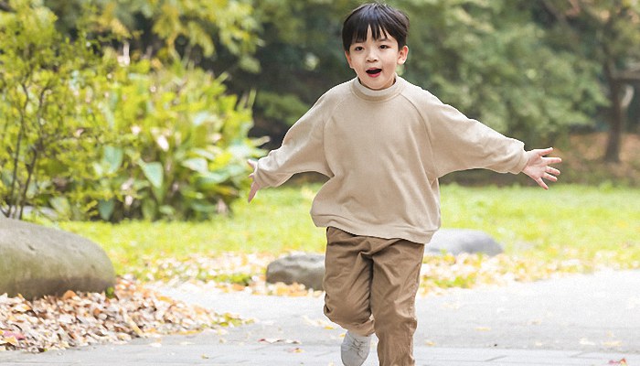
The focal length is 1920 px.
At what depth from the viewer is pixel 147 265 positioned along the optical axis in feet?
55.8

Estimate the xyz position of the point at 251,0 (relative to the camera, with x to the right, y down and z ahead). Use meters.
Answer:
(-1.37, -3.68, 38.69)

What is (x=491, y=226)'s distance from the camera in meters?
26.3

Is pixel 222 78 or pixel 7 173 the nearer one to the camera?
pixel 7 173

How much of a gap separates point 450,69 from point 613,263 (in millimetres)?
25294

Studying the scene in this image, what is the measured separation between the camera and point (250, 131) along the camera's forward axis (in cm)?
4695

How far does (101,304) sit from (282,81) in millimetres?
34210

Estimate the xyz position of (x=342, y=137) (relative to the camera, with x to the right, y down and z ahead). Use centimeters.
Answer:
(9, -18, 765)

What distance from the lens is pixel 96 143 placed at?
46.8 feet

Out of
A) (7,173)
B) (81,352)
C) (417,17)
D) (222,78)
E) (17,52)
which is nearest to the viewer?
(81,352)

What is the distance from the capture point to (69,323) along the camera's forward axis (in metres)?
10.7

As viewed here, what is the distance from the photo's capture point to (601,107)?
54.4 metres

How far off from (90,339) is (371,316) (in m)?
2.66

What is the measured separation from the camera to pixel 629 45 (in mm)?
46815

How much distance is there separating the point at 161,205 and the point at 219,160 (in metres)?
1.07

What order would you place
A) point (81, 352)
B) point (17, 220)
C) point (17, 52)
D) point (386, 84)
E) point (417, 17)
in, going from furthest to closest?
point (417, 17) > point (17, 52) > point (17, 220) > point (81, 352) > point (386, 84)

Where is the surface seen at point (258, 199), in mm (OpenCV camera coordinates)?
(-1019, 279, 31638)

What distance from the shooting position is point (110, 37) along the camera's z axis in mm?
13788

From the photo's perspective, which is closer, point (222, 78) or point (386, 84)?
point (386, 84)

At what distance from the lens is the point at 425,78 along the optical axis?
4385 centimetres

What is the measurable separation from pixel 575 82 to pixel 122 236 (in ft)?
88.8

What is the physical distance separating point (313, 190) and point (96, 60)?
22.0 m

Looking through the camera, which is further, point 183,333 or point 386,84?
point 183,333
